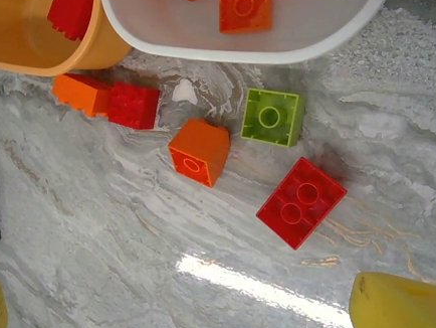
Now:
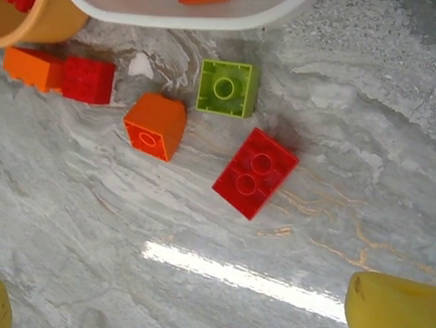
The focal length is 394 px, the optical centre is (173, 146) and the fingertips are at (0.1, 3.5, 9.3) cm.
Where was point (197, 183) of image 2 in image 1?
[240, 209]
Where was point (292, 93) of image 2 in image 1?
[339, 121]
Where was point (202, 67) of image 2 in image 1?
[247, 96]
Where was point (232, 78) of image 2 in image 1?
[278, 107]
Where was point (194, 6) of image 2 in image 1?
[235, 36]
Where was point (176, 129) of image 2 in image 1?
[220, 155]
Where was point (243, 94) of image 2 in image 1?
[289, 122]
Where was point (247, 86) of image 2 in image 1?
[293, 116]
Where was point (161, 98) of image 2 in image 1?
[205, 124]
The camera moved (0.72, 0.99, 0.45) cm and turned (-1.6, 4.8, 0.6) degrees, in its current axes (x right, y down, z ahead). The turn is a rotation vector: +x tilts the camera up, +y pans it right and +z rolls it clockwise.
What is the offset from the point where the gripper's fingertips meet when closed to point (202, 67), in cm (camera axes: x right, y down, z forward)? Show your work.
Same point in image 1: (247, 96)
Lens distortion: small
Without the rotation = (247, 96) rotated by (1.6, -4.8, -0.6) degrees = (213, 85)
Parallax in y = 85 - 67 = 18 px
Pixels from centre = 85 - 146 = -61 px
Depth = (focal length * move down - pixels from centre * move ahead) / parallax = (394 * 0.99 - (-61) * 0.45) / 18 = (390.06 - (-27.45)) / 18 = 417.51 / 18 = 23.2 cm
Right of the camera = (x - centre x) * depth / focal length = (202 - 173) * 23.2 / 394 = 1.7 cm
Down from the camera = (y - centre y) * depth / focal length = (67 - 146) * 23.2 / 394 = -4.7 cm
Offset = (right, down, depth) - fingertips = (1.7, -4.7, 23.2) - (0.1, 3.5, 9.3) = (1.6, -8.2, 13.9) cm
Between the fingers? no
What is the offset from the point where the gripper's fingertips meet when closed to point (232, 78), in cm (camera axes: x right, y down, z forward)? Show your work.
Same point in image 1: (278, 107)
Lens distortion: small
Without the rotation = (278, 107) rotated by (1.6, -4.8, -0.6) degrees = (243, 96)
Parallax in y = 96 - 78 = 18 px
Pixels from centre = 96 - 146 = -50 px
Depth = (focal length * move down - pixels from centre * move ahead) / parallax = (394 * 0.99 - (-50) * 0.45) / 18 = (390.06 - (-22.5)) / 18 = 412.56 / 18 = 22.9 cm
Right of the camera = (x - centre x) * depth / focal length = (232 - 173) * 22.9 / 394 = 3.4 cm
Down from the camera = (y - centre y) * depth / focal length = (78 - 146) * 22.9 / 394 = -4.0 cm
Offset = (right, down, depth) - fingertips = (3.4, -4.0, 22.9) - (0.1, 3.5, 9.3) = (3.3, -7.5, 13.6) cm
Between the fingers? no
